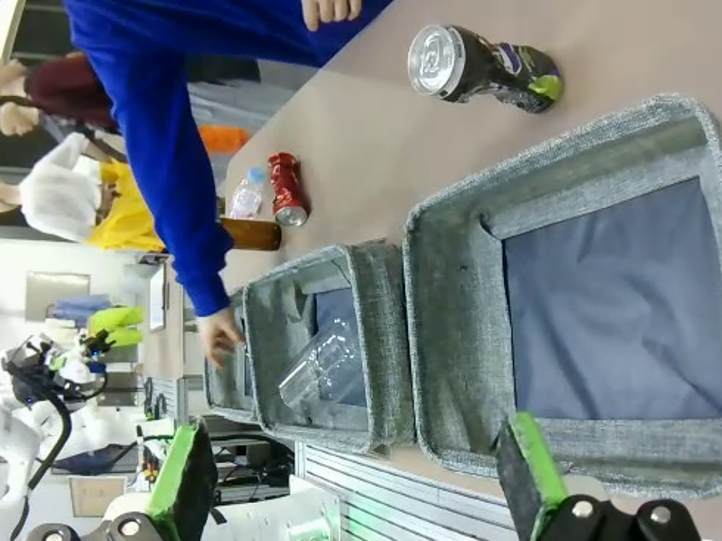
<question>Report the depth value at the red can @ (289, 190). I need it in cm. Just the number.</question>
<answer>84.5</answer>
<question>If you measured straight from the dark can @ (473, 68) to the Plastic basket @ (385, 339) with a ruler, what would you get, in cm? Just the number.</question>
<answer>27.7</answer>
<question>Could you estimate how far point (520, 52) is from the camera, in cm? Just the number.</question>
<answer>40.5</answer>
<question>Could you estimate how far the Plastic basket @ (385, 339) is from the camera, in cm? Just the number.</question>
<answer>52.8</answer>
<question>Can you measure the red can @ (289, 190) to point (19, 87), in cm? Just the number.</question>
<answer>154.7</answer>
